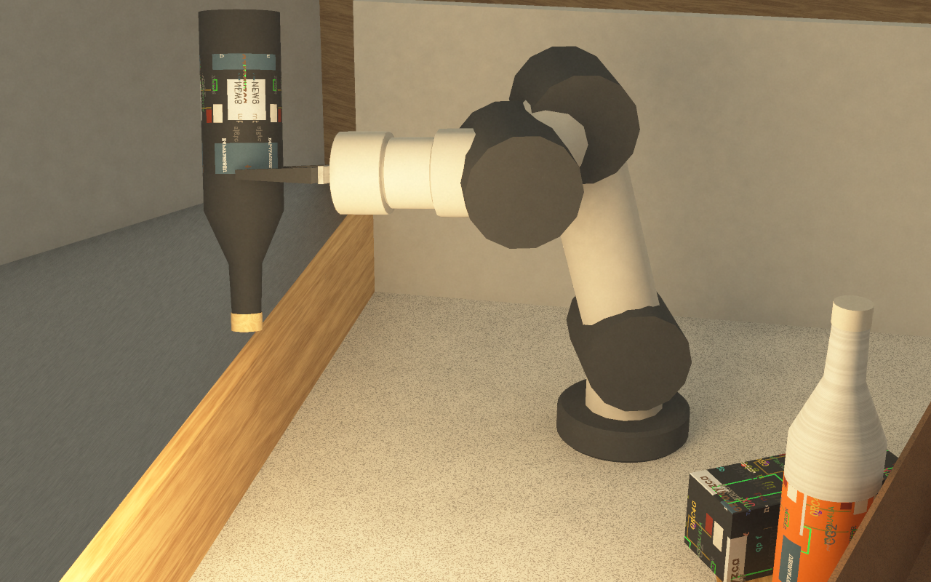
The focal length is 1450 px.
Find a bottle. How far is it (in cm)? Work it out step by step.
Location: (831, 455)
Edge pixels: (787, 435), (886, 446)
Apparent size = sqrt((886 - 787)^2 + (446 - 435)^2) = 100 px
True size: about 7.5 cm
Depth = focal length * true size / apparent size = 1450 * 7.5 / 100 = 108.8 cm
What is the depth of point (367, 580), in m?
1.28
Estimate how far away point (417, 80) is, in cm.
176.0
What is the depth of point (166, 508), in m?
1.21
